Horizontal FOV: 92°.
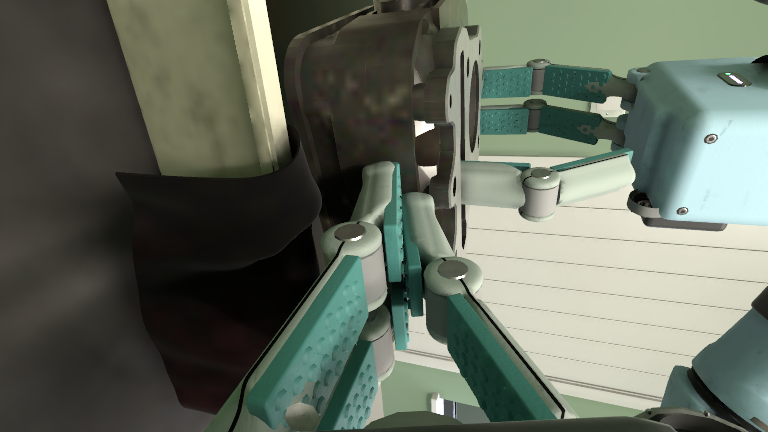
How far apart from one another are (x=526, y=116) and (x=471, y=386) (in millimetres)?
209

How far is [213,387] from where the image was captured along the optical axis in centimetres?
12.2

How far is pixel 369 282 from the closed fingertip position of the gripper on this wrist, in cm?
4.5

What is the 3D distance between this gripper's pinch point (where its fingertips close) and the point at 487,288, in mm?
1283

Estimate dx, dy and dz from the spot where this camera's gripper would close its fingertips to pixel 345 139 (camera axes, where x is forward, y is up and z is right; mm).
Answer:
(6, 35, -21)

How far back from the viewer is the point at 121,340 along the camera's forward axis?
119 millimetres

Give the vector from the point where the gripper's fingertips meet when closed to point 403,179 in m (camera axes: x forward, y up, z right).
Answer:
(0.008, 0.020, 0.001)

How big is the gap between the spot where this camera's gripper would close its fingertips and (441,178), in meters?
0.028

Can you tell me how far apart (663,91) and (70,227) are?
0.235 metres

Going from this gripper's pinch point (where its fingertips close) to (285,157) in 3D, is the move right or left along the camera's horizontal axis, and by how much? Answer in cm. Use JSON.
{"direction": "left", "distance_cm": 3.2}

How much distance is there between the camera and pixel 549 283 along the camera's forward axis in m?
1.253

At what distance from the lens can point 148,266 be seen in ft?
0.305

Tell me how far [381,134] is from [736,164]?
0.459 ft

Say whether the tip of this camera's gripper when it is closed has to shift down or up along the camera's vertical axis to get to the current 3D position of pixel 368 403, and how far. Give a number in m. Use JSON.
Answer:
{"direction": "down", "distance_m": 0.040}

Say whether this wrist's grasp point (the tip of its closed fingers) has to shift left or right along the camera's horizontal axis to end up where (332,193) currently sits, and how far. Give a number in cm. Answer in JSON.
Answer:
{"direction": "left", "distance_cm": 2.8}

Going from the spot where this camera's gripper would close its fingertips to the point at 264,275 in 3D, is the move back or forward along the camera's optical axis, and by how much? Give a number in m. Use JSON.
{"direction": "back", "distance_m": 0.028}

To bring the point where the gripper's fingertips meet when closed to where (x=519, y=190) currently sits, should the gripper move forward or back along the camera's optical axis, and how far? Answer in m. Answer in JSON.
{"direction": "forward", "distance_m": 0.024}

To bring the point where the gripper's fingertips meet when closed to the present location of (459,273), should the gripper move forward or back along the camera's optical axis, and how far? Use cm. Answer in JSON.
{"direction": "back", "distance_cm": 3.9}

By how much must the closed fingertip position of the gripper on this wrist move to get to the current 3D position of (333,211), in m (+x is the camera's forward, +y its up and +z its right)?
(0.032, 0.009, -0.029)

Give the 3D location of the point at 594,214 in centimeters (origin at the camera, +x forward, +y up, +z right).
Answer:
(111.9, 0.4, 62.9)
